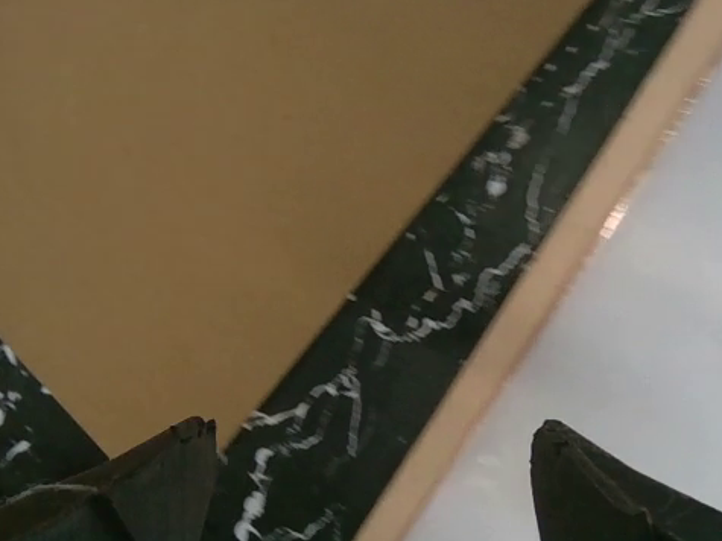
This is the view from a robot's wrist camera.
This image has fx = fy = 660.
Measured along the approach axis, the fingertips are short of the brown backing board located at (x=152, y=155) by 20.6 cm.
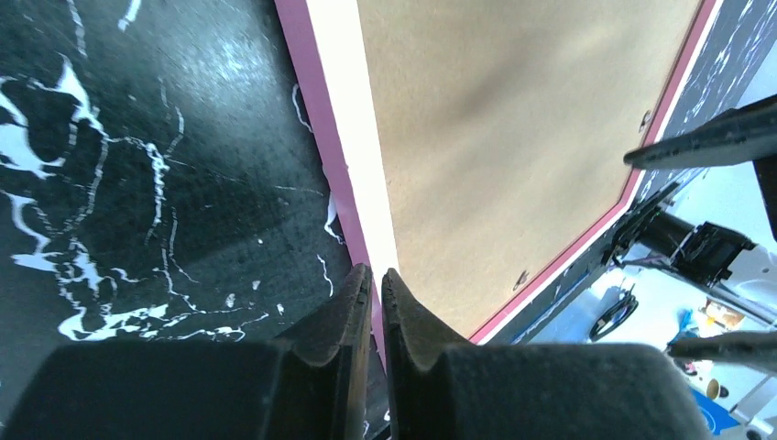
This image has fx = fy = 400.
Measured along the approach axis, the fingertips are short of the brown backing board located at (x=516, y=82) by 9.8 cm.
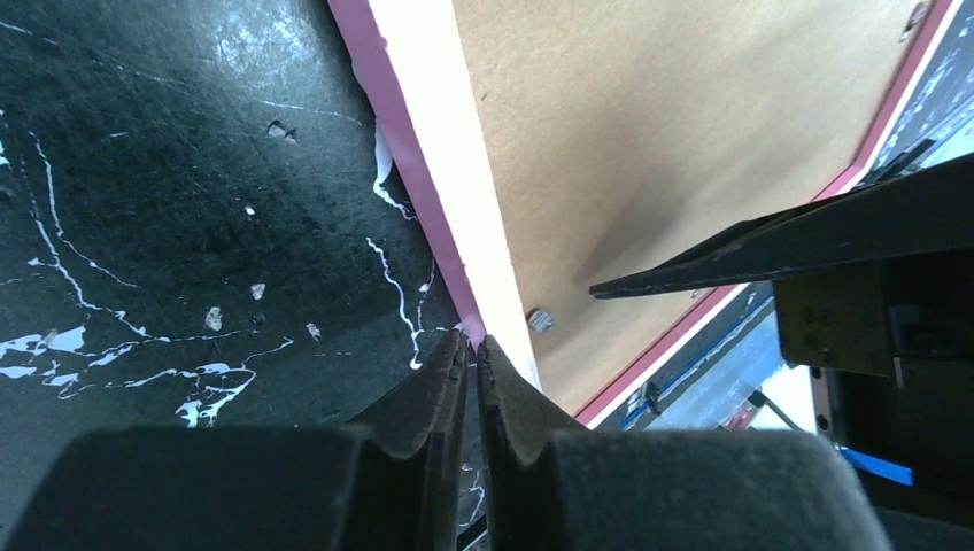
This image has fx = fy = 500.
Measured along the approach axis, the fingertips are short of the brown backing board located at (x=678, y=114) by 7.9 cm.
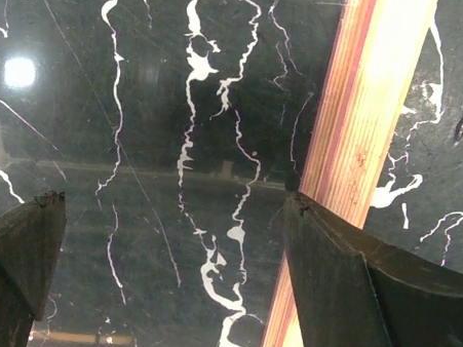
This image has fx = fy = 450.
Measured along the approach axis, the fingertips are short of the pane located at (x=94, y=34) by 4.7 cm.
